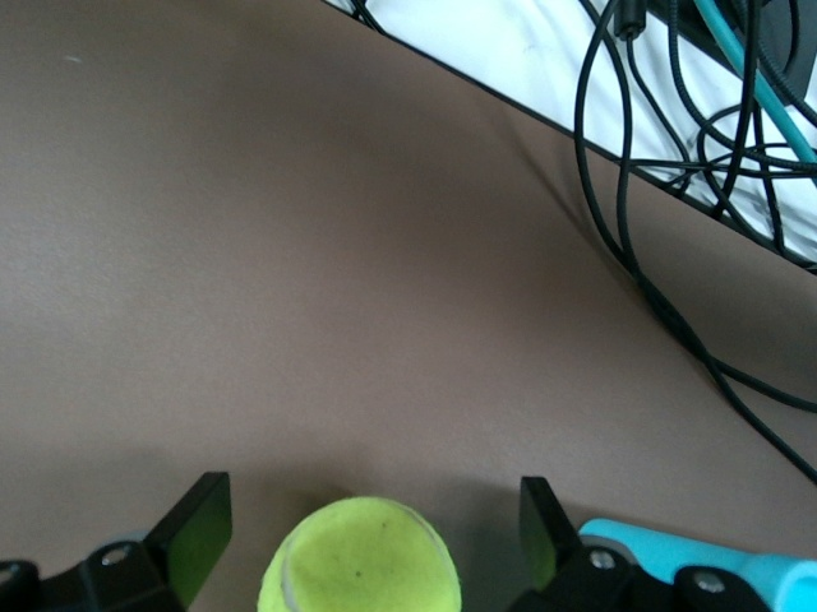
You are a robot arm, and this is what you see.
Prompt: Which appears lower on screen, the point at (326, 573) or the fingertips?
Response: The point at (326, 573).

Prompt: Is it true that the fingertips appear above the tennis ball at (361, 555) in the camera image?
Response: Yes.

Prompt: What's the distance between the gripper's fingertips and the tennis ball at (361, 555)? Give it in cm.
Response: 2.7 centimetres.

